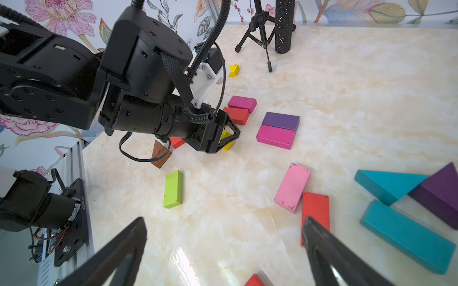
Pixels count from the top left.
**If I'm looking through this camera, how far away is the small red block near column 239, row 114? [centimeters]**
33.9

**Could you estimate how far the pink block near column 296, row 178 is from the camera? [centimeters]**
23.1

